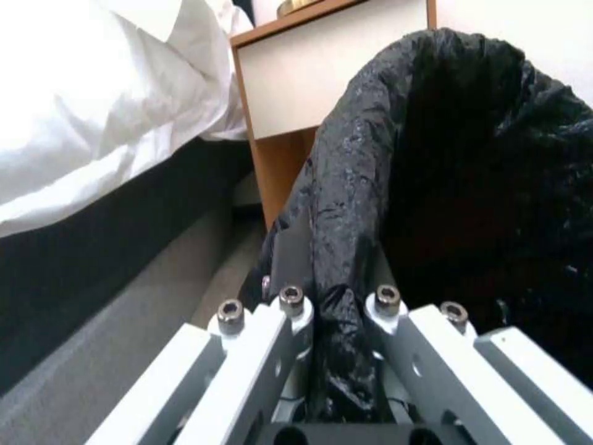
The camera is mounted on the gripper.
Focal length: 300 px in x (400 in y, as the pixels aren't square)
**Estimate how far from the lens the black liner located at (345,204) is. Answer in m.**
0.103

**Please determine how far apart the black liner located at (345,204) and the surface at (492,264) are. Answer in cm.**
16.5

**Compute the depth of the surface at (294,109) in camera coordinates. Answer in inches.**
24.0

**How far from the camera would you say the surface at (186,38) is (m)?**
0.465

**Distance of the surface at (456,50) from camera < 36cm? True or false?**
True.

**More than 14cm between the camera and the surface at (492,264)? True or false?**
True.

